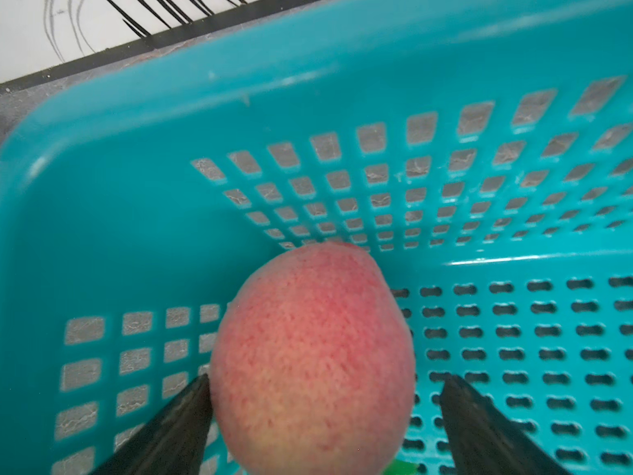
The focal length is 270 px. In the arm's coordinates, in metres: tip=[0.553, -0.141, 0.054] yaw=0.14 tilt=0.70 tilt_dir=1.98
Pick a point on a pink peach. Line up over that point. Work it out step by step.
Pink peach: pixel (313, 359)
Going straight down, the gripper lands at: (325, 388)
Offset right in the image ~ 0.003 m
Offset up in the image ~ 0.015 m
Image right, in the arm's axes = (cos(yaw), sin(yaw)) = (cos(0.14), sin(0.14)) = (0.990, 0.140)
Image up, in the arm's axes = (-sin(yaw), cos(yaw)) = (-0.140, 0.990)
Move = offset right * image right + offset up * image up = 0.003 * (0.990, 0.140) + 0.015 * (-0.140, 0.990) = (0.001, 0.015) m
New position = tip + move = (0.553, -0.141) + (0.001, 0.015) = (0.554, -0.126) m
Distance to move = sqrt(0.001**2 + 0.015**2) = 0.015 m
Already lined up (within 0.02 m)? 0.015 < 0.02, so yes
